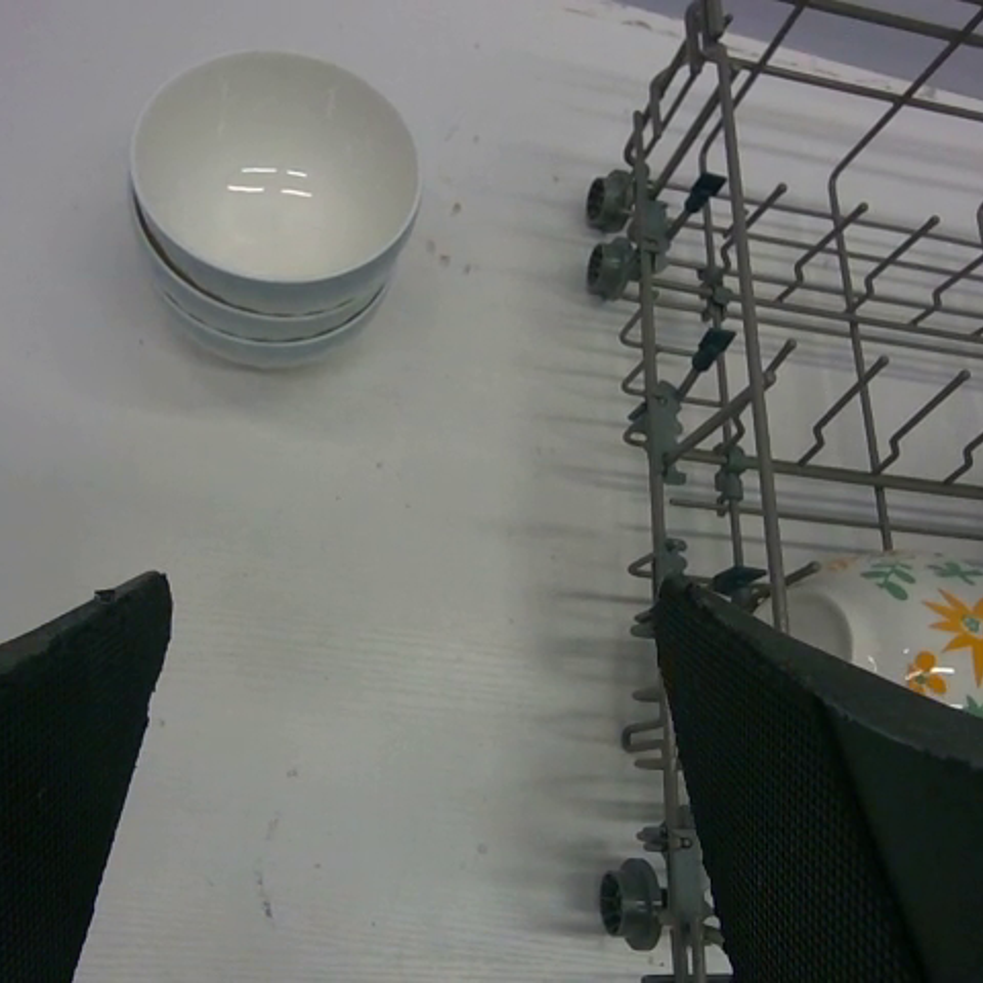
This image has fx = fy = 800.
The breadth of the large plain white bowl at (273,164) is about 4.4 inches.
